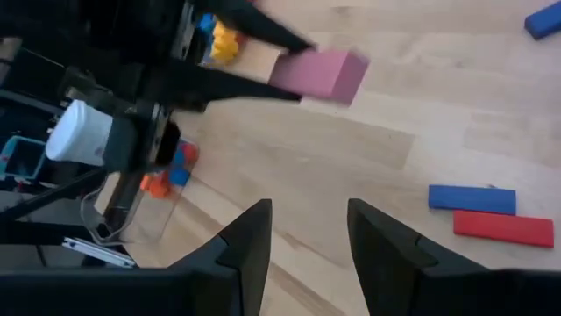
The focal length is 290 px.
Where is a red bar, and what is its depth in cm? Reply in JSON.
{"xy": [504, 229], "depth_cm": 26.9}
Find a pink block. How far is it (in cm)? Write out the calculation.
Pixel: (320, 72)
Opposite edges: (310, 97), (325, 50)
Apparent size = √((325 - 310)² + (97 - 50)²) = 49 px
Real size ≈ 2.5 cm
Depth = focal length × real size / apparent size = 290 × 2.5 / 49 = 14.8 cm
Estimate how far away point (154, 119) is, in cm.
16.8
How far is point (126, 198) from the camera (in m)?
0.702
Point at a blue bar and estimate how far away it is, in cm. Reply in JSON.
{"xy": [473, 197], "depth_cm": 29.1}
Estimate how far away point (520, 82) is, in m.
0.306
